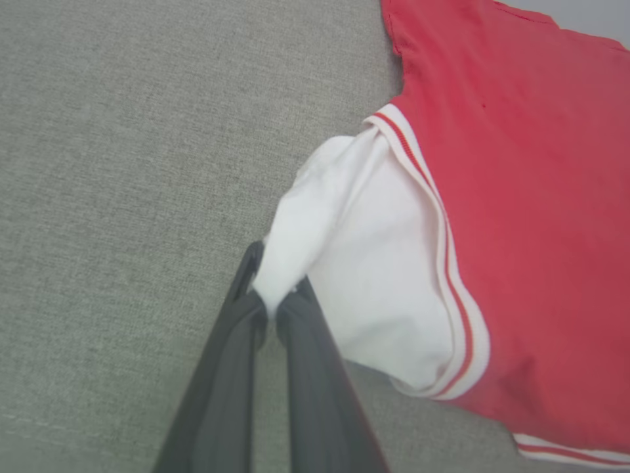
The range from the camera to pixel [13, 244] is 5 inches.
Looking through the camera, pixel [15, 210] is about 5 inches away.
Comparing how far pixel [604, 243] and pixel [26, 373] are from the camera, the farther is pixel [604, 243].
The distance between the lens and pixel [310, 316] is 3 inches.
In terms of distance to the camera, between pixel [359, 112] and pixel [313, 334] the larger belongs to pixel [359, 112].
